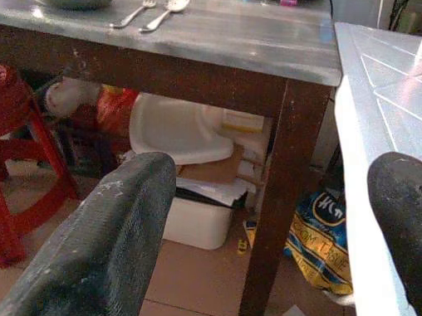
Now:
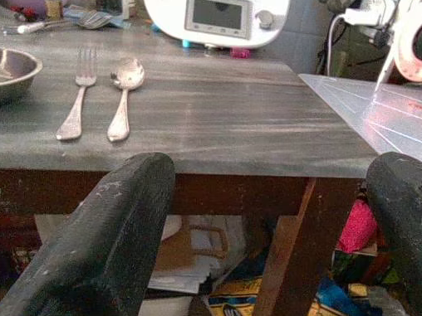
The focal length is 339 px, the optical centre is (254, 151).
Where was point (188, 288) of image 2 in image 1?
[224, 200]
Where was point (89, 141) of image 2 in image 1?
[128, 30]
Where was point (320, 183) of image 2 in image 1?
[287, 86]
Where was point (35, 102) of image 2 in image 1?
[112, 11]
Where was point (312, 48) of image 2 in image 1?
[384, 10]
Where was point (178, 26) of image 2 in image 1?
out of view
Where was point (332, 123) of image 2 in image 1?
[321, 47]
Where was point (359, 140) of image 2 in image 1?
[332, 59]
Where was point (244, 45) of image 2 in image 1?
out of view
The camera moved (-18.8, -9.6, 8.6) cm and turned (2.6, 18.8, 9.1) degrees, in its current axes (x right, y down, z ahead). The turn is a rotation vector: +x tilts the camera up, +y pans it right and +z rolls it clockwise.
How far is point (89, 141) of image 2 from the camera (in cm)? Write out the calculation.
Match in image 1: (128, 30)
Lens distortion: small
With the camera's turn undone = (128, 30) rotated by (-2.6, -18.8, -9.1) degrees = (-40, 58)
Disparity in x = -40 - 89 = -129 px
Pixels from centre = -40 - 254 = -294 px
Depth = (focal length × move right - pixels from centre × move ahead) / disparity = (339 × (-18.8) - (-294) × 8.6) / (-129) = (-6373.2 - (-2528.4)) / (-129) = -3844.8 / (-129) = 29.8 cm
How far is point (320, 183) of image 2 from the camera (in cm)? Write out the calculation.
Match in image 1: (287, 86)
Lens distortion: small
With the camera's turn undone = (287, 86) rotated by (-2.6, -18.8, -9.1) degrees = (165, 105)
Disparity in x = 165 - 320 = -155 px
Pixels from centre = 165 - 254 = -89 px
Depth = (focal length × move right - pixels from centre × move ahead) / disparity = (339 × (-18.8) - (-89) × 8.6) / (-155) = (-6373.2 - (-765.4)) / (-155) = -5607.8 / (-155) = 36.2 cm
